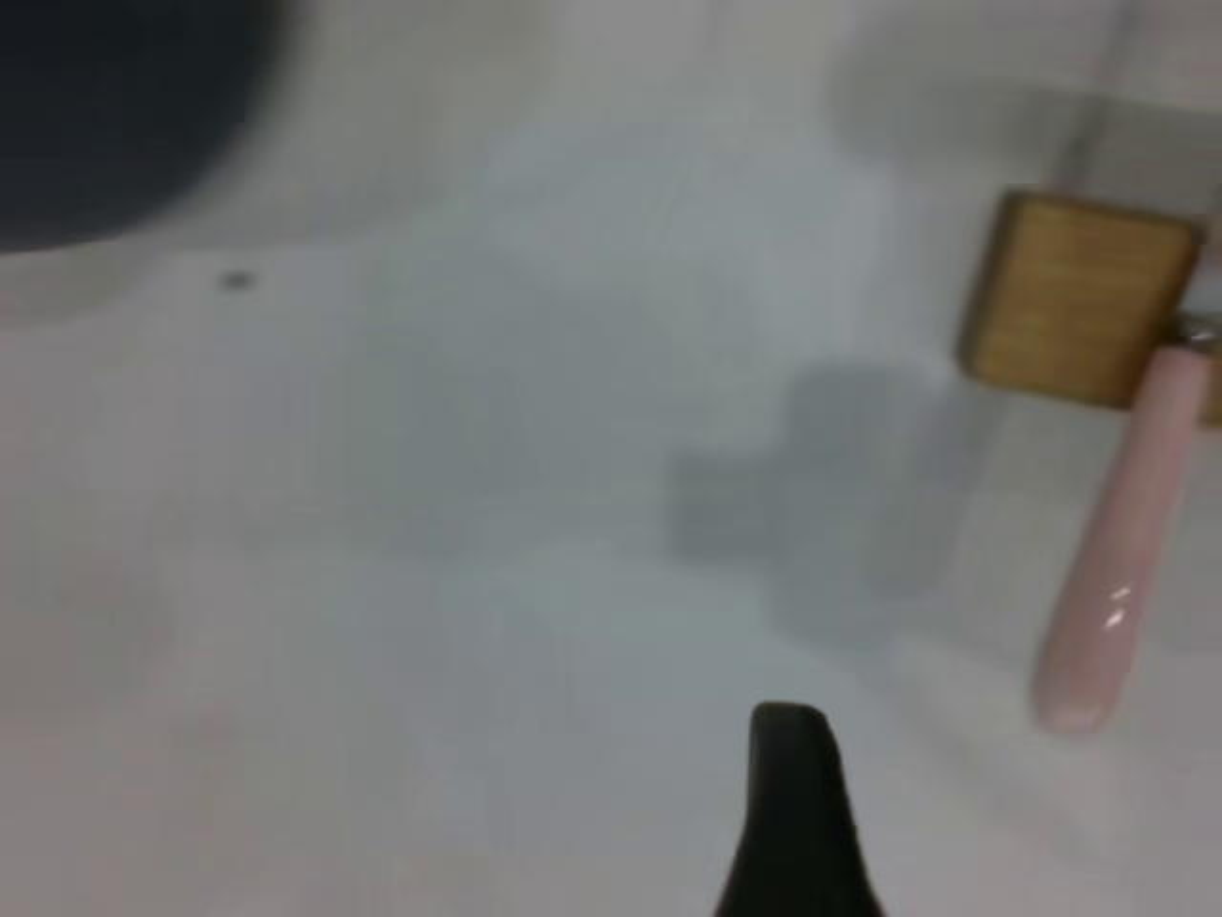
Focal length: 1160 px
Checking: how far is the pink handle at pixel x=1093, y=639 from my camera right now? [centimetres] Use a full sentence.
In camera coordinates, the pink handle at pixel x=1093, y=639 has a depth of 19.4 cm.
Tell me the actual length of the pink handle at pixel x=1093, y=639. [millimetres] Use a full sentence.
End to end, the pink handle at pixel x=1093, y=639 spans about 66 mm.
